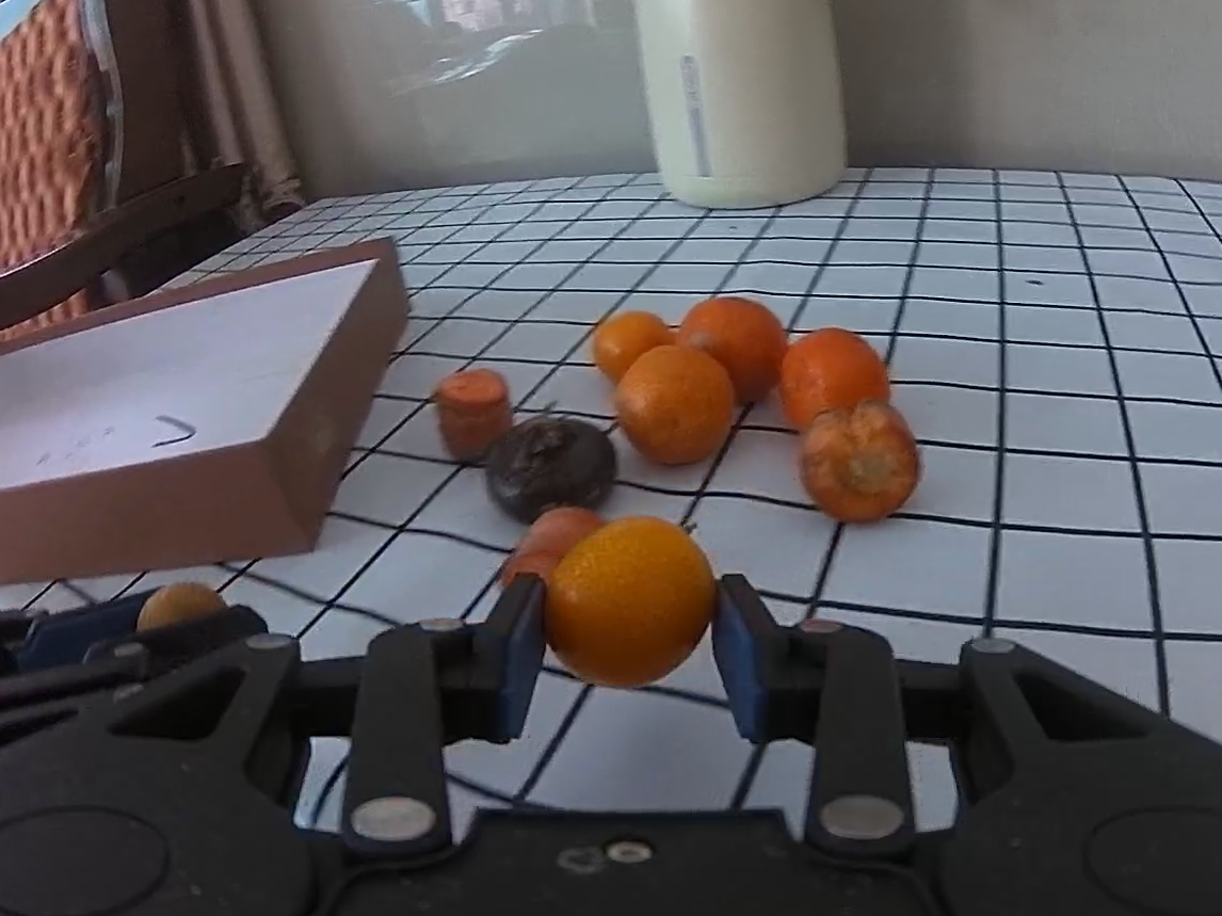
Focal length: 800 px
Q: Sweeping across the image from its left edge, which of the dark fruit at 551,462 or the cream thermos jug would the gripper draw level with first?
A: the dark fruit
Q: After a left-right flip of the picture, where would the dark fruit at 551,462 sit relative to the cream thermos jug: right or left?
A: right
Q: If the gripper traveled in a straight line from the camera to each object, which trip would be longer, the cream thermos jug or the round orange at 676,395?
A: the cream thermos jug
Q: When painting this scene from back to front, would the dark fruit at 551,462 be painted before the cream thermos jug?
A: no
